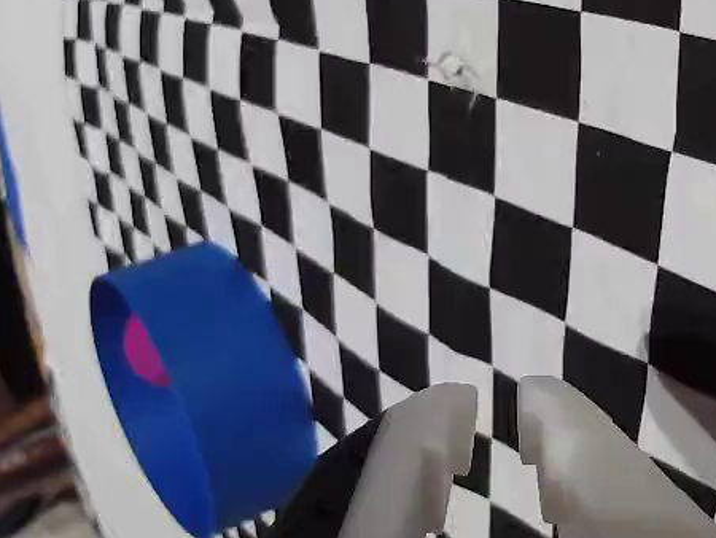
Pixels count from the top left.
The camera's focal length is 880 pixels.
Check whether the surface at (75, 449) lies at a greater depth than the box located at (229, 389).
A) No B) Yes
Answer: B)
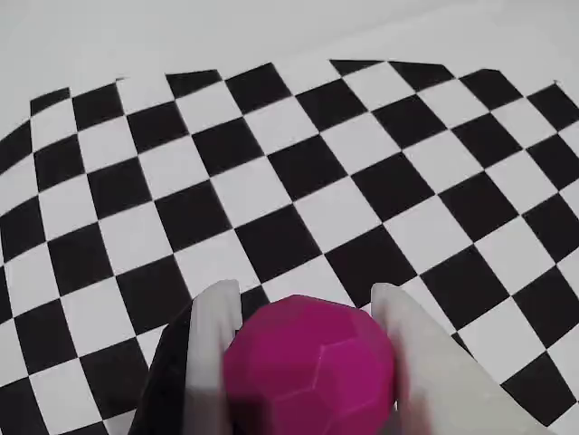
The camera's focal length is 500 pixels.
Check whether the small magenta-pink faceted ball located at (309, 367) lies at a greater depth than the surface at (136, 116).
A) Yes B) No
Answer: B)
